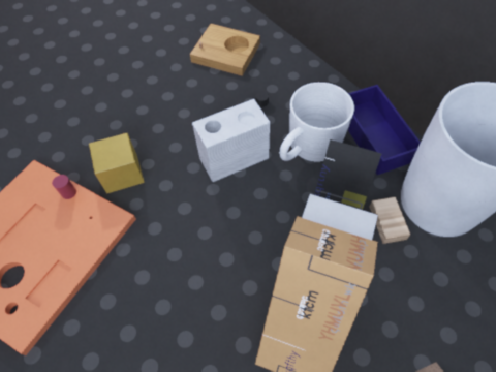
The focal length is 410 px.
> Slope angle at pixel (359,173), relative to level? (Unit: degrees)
Around 59 degrees.
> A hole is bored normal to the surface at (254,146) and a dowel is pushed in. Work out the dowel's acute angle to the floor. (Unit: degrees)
Around 0 degrees.
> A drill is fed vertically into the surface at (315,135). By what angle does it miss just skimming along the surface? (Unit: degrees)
Around 2 degrees.
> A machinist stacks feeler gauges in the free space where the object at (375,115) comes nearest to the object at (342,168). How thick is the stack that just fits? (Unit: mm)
Around 41 millimeters.
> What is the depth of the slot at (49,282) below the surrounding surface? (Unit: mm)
Around 3 millimeters.
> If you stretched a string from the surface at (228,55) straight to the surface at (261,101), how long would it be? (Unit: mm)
Around 109 millimeters.
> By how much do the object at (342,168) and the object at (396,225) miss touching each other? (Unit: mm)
Around 11 millimeters.
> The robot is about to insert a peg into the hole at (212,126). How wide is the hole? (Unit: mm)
Around 21 millimeters.
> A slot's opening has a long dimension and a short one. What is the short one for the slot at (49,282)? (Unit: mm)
Around 22 millimeters.
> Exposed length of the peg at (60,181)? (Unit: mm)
Around 28 millimeters.
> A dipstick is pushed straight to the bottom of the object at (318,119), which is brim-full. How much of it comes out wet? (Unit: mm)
Around 67 millimeters.
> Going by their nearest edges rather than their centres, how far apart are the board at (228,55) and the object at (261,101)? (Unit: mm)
Around 55 millimeters.
